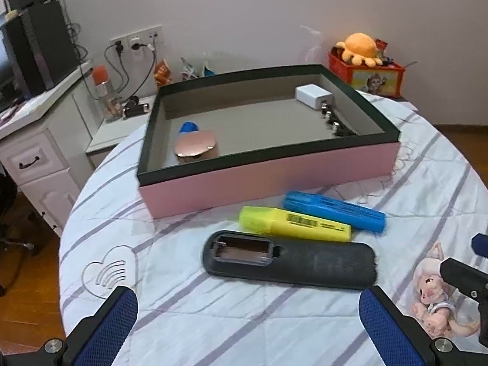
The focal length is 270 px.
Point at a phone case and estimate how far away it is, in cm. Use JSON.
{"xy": [289, 260], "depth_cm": 21.4}
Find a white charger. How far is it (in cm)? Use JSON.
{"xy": [311, 93], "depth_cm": 38.5}
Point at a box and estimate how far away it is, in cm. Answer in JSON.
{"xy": [274, 179], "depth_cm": 26.5}
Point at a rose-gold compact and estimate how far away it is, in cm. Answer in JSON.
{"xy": [194, 144], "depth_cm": 26.2}
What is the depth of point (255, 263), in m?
0.214
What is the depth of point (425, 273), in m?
0.180
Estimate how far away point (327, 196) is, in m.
0.274
